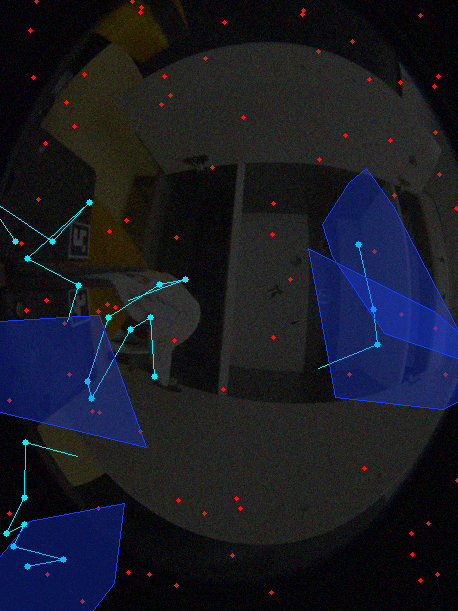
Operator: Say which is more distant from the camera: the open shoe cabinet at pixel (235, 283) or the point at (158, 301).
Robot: the open shoe cabinet at pixel (235, 283)
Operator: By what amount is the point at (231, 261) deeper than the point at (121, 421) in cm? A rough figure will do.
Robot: 15 cm
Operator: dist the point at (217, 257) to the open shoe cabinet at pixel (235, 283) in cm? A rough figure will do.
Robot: 32 cm
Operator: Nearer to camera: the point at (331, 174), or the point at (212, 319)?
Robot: the point at (331, 174)
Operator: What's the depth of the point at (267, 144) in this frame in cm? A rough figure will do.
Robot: 28 cm
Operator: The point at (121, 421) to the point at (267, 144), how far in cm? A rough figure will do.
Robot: 51 cm
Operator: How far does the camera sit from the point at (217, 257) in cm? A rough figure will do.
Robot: 63 cm
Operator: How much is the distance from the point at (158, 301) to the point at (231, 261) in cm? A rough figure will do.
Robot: 23 cm
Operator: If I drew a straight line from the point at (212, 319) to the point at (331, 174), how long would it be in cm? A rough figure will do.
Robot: 55 cm
